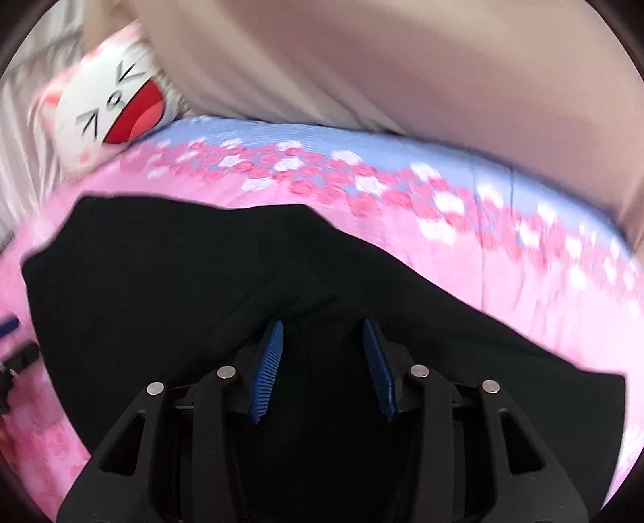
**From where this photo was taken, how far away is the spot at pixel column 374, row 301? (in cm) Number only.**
14.2

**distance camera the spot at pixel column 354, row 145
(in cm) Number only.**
32.9

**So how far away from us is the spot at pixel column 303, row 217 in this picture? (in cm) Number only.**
18.3

